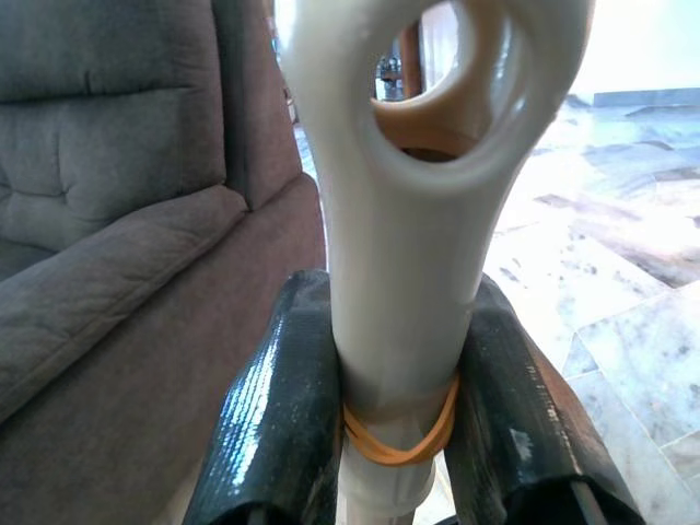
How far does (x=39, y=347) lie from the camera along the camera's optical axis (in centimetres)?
55.0

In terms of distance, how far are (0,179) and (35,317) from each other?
666 mm

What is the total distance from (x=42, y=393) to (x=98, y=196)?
41.1 centimetres

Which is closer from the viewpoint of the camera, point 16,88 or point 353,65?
point 353,65

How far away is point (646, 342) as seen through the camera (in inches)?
40.26

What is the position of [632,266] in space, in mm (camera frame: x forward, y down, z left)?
(1248, 17, -783)

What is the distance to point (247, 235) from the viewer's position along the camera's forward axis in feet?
2.80

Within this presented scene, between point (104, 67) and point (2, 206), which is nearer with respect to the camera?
point (104, 67)

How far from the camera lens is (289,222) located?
3.089 ft

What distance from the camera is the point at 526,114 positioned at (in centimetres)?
7.6

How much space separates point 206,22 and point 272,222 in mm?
377

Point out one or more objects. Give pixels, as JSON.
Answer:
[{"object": "orange rubber band", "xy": [400, 454]}]

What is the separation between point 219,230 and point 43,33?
466 mm

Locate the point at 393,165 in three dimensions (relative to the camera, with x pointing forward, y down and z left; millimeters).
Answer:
(77, -16, -7)

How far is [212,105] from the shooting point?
80.7 cm

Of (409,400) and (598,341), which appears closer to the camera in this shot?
(409,400)

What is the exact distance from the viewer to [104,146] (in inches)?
31.82

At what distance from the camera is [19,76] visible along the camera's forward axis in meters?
0.86
